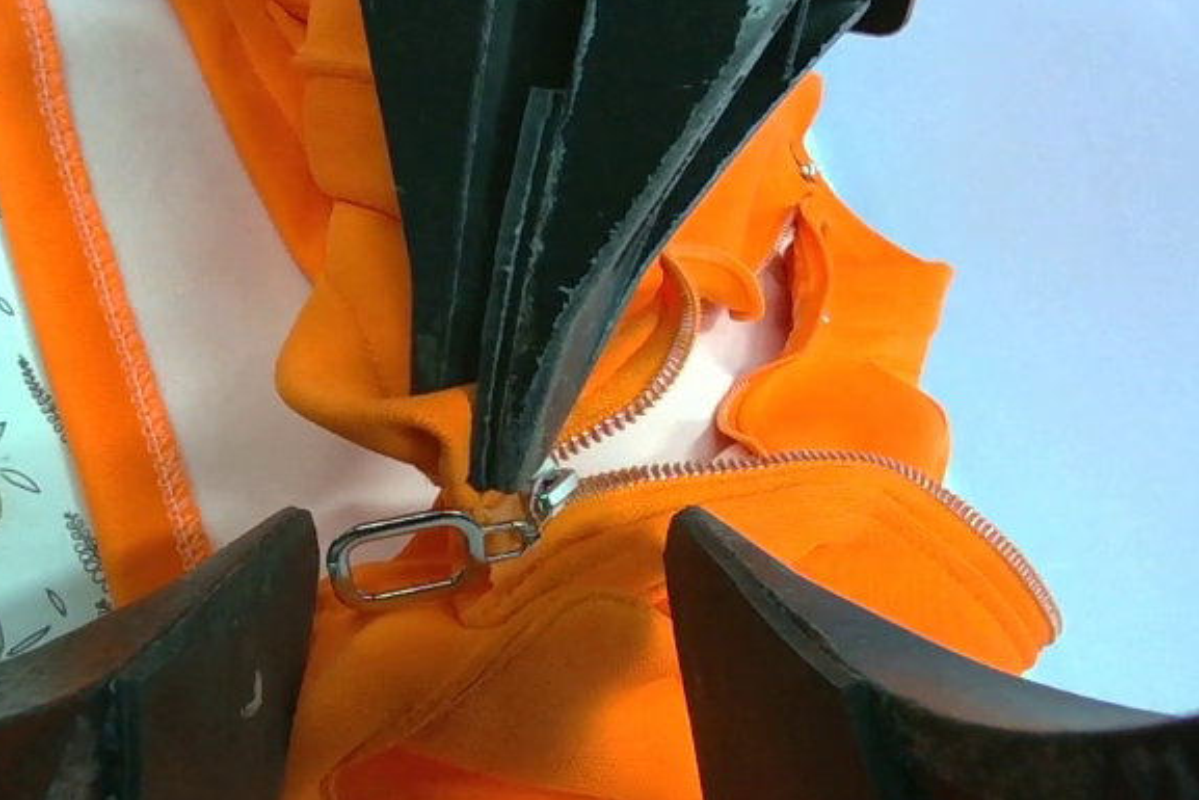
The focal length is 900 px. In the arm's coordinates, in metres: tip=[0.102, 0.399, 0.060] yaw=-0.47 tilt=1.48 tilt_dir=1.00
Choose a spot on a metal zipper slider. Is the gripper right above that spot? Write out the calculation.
Metal zipper slider: pixel (553, 485)
Spot straight below the gripper: (488, 528)
Gap right in the picture ≈ 0.002 m
Gap up in the picture ≈ 0.004 m
Picture right, in the arm's axes = (cos(yaw), sin(yaw)) = (cos(-0.47), sin(-0.47)) = (0.892, -0.453)
Picture up, in the arm's axes = (-sin(yaw), cos(yaw)) = (0.453, 0.892)
Move = gap right × picture right + gap up × picture up = 0.002 × (0.892, -0.453) + 0.004 × (0.453, 0.892) = (0.004, 0.003) m
Target = tip + move = (0.102, 0.399) + (0.004, 0.003) = (0.106, 0.402) m
Length of the move = √(0.004² + 0.003²) = 0.005 m
Lined up (within 0.02 m)? 0.005 < 0.02, so yes
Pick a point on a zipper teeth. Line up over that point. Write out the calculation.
Zipper teeth: pixel (657, 470)
Spot straight below the gripper: (488, 528)
Gap right in the picture ≈ 0.025 m
Gap up in the picture ≈ 0.014 m
Picture right, in the arm's axes = (cos(yaw), sin(yaw)) = (cos(-0.47), sin(-0.47)) = (0.892, -0.453)
Picture up, in the arm's axes = (-sin(yaw), cos(yaw)) = (0.453, 0.892)
Move = gap right × picture right + gap up × picture up = 0.025 × (0.892, -0.453) + 0.014 × (0.453, 0.892) = (0.029, 0.001) m
Target = tip + move = (0.102, 0.399) + (0.029, 0.001) = (0.131, 0.400) m
Length of the move = √(0.029² + 0.001²) = 0.029 m
Lined up already (within 0.02 m)? 0.029 ≥ 0.02, so no
